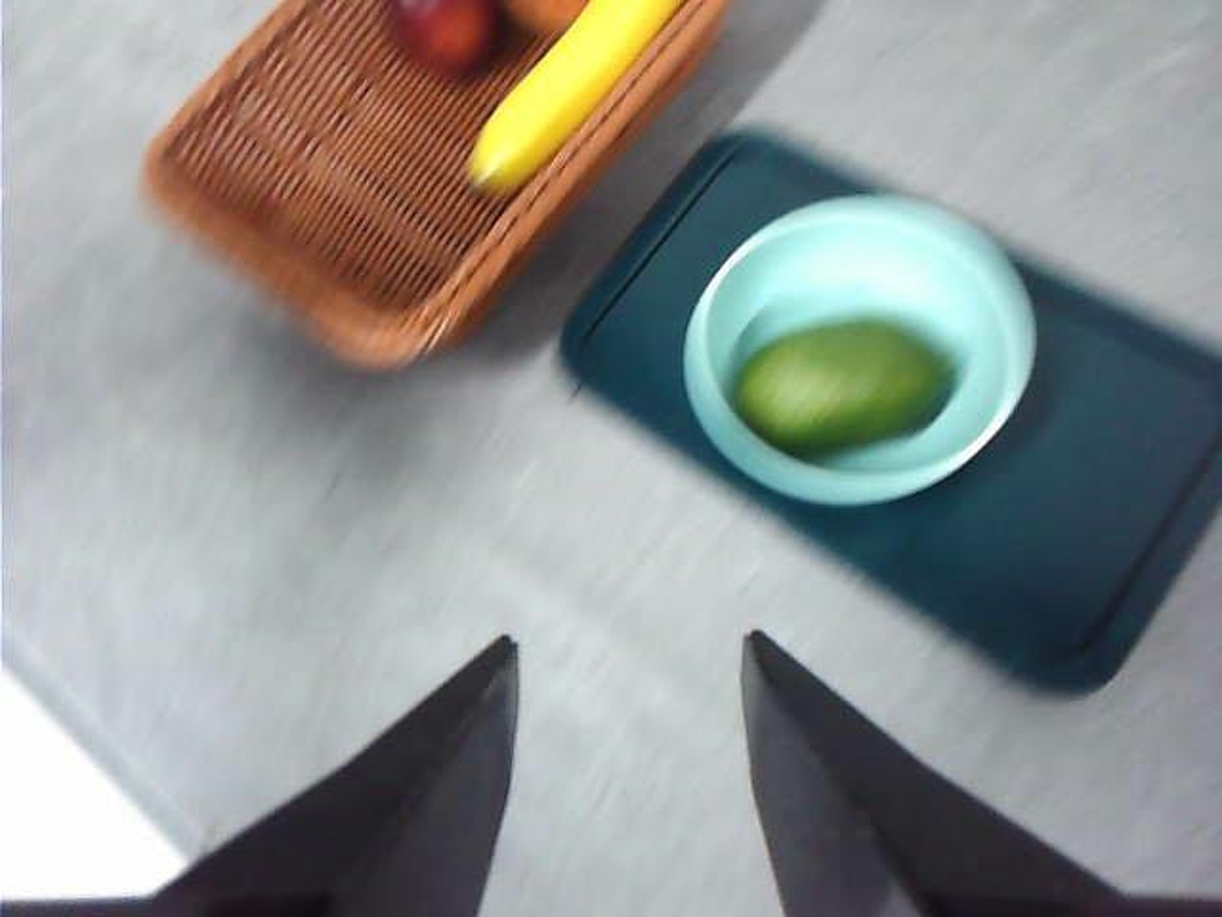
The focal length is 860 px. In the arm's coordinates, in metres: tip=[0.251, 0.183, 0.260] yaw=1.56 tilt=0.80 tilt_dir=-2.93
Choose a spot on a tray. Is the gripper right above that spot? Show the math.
Tray: pixel (1108, 516)
Spot straight below the gripper: (756, 764)
Error right in the image: about 0.141 m
Error up in the image: about 0.091 m
Image right, in the arm's axes = (cos(yaw), sin(yaw)) = (cos(1.56), sin(1.56)) = (0.011, 1.000)
Image up, in the arm's axes = (-sin(yaw), cos(yaw)) = (-1.000, 0.011)
Move = error right * image right + error up * image up = 0.141 * (0.011, 1.000) + 0.091 * (-1.000, 0.011) = (-0.089, 0.142) m
New position = tip + move = (0.251, 0.183) + (-0.089, 0.142) = (0.162, 0.325) m
Length of the move = sqrt((-0.089)^2 + 0.142^2) = 0.168 m
Lined up (within 0.02 m)? 0.168 >= 0.02, so no
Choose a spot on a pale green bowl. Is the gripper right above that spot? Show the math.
Pale green bowl: pixel (860, 239)
Spot straight below the gripper: (756, 764)
Error right in the image: about 0.055 m
Error up in the image: about 0.193 m
Image right, in the arm's axes = (cos(yaw), sin(yaw)) = (cos(1.56), sin(1.56)) = (0.011, 1.000)
Image up, in the arm's axes = (-sin(yaw), cos(yaw)) = (-1.000, 0.011)
Move = error right * image right + error up * image up = 0.055 * (0.011, 1.000) + 0.193 * (-1.000, 0.011) = (-0.192, 0.057) m
New position = tip + move = (0.251, 0.183) + (-0.192, 0.057) = (0.059, 0.240) m
Length of the move = sqrt((-0.192)^2 + 0.057^2) = 0.200 m
Lined up (within 0.02 m)? 0.200 >= 0.02, so no
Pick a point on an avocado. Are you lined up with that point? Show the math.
Avocado: pixel (841, 384)
Spot straight below the gripper: (756, 764)
Error right in the image: about 0.043 m
Error up in the image: about 0.128 m
Image right, in the arm's axes = (cos(yaw), sin(yaw)) = (cos(1.56), sin(1.56)) = (0.011, 1.000)
Image up, in the arm's axes = (-sin(yaw), cos(yaw)) = (-1.000, 0.011)
Move = error right * image right + error up * image up = 0.043 * (0.011, 1.000) + 0.128 * (-1.000, 0.011) = (-0.128, 0.044) m
New position = tip + move = (0.251, 0.183) + (-0.128, 0.044) = (0.123, 0.227) m
Length of the move = sqrt((-0.128)^2 + 0.044^2) = 0.135 m
Lined up (within 0.02 m)? 0.135 >= 0.02, so no
